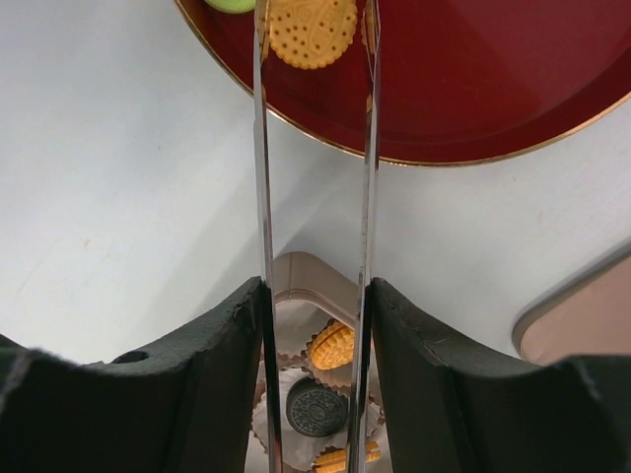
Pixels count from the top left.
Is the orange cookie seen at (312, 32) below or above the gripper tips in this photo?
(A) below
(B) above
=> (B)
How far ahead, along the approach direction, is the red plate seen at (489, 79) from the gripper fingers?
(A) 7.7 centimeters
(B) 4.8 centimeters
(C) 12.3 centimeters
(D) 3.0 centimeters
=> (C)
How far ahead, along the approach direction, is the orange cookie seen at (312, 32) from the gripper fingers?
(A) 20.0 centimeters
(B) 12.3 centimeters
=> (B)
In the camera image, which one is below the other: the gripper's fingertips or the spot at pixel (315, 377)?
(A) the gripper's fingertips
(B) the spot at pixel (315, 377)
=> (B)
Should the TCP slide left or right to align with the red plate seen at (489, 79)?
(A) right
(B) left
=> (A)
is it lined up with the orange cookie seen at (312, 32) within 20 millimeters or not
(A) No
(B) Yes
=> (A)
